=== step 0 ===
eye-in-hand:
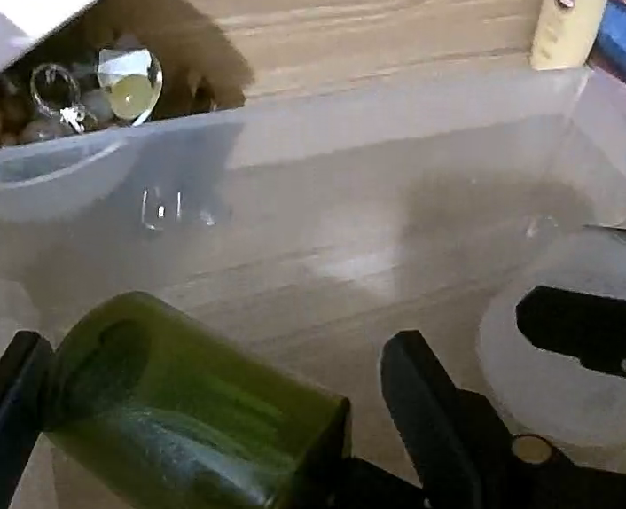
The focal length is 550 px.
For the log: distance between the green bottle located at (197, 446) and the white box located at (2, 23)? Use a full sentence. The distance of the green bottle located at (197, 446) from the white box located at (2, 23) is about 6 in.
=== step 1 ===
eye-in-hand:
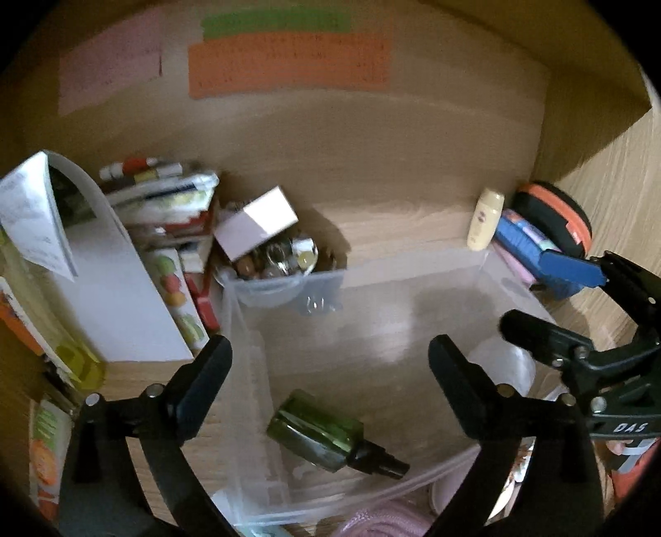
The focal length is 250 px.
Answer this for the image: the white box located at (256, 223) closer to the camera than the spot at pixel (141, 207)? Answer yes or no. no
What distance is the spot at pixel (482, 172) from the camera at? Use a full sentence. In camera coordinates, the spot at pixel (482, 172) has a depth of 12 in.
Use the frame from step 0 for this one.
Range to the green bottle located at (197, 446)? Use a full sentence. The green bottle located at (197, 446) is at a depth of 3 in.
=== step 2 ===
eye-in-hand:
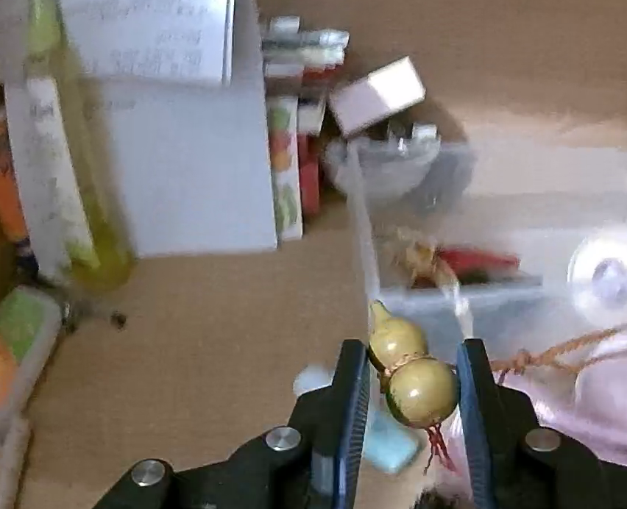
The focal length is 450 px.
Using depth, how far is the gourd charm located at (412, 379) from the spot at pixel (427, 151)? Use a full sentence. The gourd charm located at (412, 379) and the spot at pixel (427, 151) are 9 in apart.
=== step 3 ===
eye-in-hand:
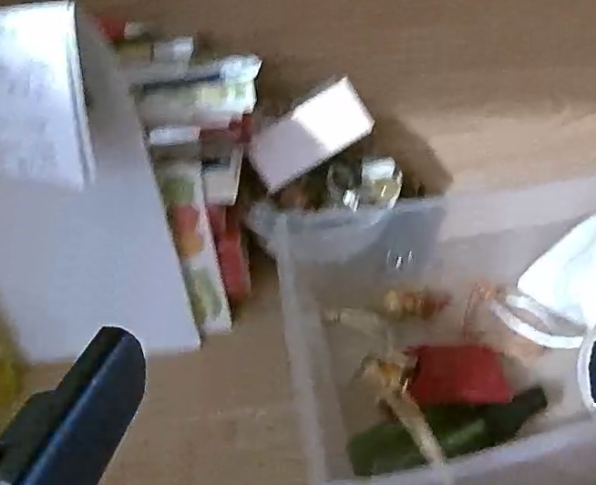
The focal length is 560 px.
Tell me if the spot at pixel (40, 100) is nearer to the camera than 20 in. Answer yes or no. yes
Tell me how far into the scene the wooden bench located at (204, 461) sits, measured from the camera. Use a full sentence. The distance from the camera to the wooden bench located at (204, 461) is 11 in.
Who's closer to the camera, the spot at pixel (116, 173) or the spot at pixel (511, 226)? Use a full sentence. Comparing the spot at pixel (116, 173) with the spot at pixel (511, 226), the nearer to the camera is the spot at pixel (116, 173).
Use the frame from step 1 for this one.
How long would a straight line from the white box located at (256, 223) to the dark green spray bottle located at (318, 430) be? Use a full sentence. The 3D distance between the white box located at (256, 223) and the dark green spray bottle located at (318, 430) comes to 7 in.
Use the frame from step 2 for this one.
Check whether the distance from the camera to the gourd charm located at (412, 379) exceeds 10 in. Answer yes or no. no
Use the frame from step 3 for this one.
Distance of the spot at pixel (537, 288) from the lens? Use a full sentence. The distance between the lens and the spot at pixel (537, 288) is 12 in.
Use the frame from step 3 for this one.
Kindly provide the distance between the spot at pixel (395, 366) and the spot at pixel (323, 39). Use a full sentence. The segment joining the spot at pixel (395, 366) and the spot at pixel (323, 39) has a length of 9 in.
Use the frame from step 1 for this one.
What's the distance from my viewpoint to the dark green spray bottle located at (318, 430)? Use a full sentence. Along the camera's viewing axis, the dark green spray bottle located at (318, 430) is 5 in out.
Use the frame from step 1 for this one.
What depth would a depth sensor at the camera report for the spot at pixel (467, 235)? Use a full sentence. The spot at pixel (467, 235) sits 14 in from the camera.
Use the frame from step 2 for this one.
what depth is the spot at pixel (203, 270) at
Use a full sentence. Seen from the camera, the spot at pixel (203, 270) lies at a depth of 13 in.
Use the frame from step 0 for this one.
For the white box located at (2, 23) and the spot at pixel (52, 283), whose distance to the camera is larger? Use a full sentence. Comparing how far the white box located at (2, 23) and the spot at pixel (52, 283) are from the camera, the farther is the spot at pixel (52, 283).
